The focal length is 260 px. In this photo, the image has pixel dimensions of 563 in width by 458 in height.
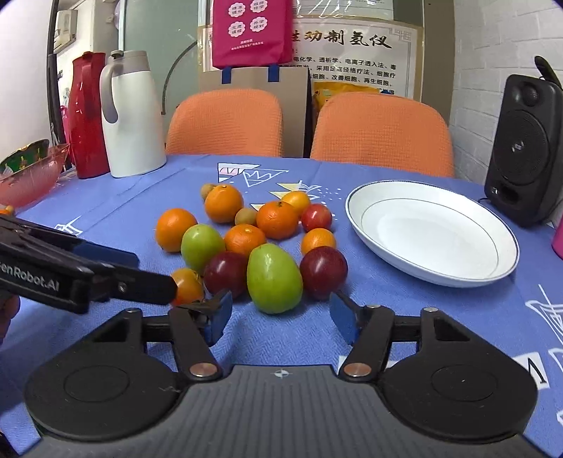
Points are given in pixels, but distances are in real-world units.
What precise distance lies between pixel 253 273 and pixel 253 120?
578 mm

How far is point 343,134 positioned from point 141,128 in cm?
44.6

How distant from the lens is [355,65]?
87.2 centimetres

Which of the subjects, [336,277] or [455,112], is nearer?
[336,277]

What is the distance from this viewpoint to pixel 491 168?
332 mm

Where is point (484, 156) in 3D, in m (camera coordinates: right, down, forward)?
(0.602, -0.220, 0.601)

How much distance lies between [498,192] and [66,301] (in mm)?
520

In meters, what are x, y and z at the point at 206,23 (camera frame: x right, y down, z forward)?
(-0.347, -0.933, 0.879)

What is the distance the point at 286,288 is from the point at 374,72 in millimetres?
1030

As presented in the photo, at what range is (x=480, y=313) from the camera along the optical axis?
16.8 centimetres

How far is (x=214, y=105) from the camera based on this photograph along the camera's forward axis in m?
0.66

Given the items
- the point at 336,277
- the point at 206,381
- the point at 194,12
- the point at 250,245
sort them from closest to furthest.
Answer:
the point at 206,381, the point at 336,277, the point at 250,245, the point at 194,12

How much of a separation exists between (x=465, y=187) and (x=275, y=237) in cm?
40.0

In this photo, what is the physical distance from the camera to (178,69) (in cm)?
106.7

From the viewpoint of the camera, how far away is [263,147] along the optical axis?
2.156 ft

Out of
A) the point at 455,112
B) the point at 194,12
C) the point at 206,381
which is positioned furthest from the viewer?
the point at 194,12

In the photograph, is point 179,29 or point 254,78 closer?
point 254,78

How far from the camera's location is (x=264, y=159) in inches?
20.43

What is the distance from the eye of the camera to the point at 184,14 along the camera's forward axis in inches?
35.16

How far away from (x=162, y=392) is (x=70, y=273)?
0.08m

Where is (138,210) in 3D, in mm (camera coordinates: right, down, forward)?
(-202, -27, 328)

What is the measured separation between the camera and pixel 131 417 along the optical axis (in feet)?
0.11
